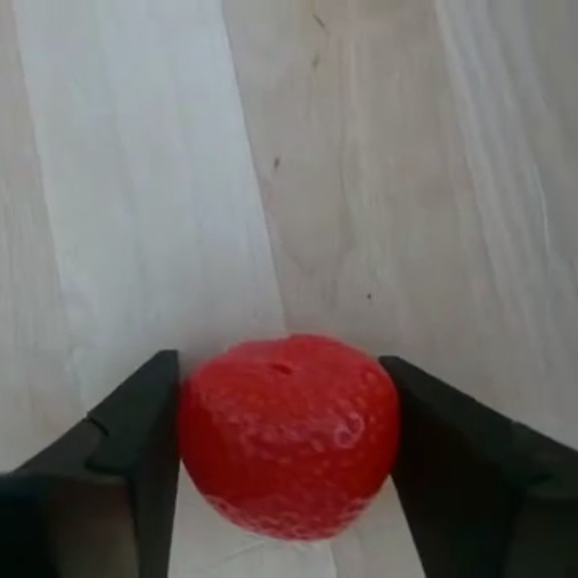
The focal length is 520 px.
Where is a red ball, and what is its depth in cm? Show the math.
Position in the image: (288, 418)
Edge pixels: (289, 337), (289, 538)
Apparent span = 538 − 337 = 201 px
Real span ≈ 3.1 cm
Depth = focal length × real span / apparent span = 520 × 3.1 / 201 = 8.0 cm
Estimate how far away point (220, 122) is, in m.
0.109
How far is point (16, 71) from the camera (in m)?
0.109
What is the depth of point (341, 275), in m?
0.108
